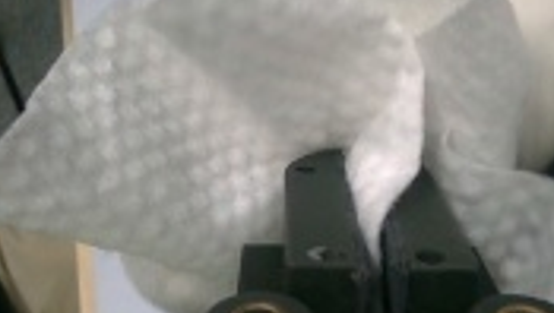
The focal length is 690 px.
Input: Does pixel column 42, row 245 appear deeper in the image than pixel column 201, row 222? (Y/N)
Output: Y
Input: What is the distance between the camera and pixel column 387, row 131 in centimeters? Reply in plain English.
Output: 10.4 centimeters or so.
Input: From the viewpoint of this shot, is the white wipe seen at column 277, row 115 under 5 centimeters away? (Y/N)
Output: N
